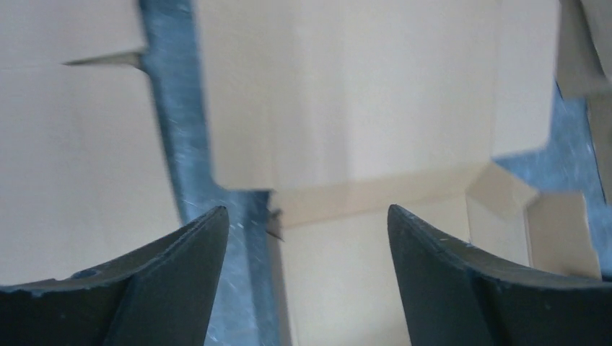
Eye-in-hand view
(1) Please estimate how far the paper box at x=372, y=95 lies ahead of the gripper tips along its pointing axis. Round it.
Solution: 14 cm.
(2) What is the projected distance from the fingertips to the cardboard at x=88, y=207 along the approach direction? Round it.
Solution: 5 cm.
(3) Please check if the fingers are aligned to the paper box at x=372, y=95 within 3 cm. Yes or no?
Solution: No.
(4) To grab the cardboard at x=88, y=207, do I steer left or right?
Solution: Left.
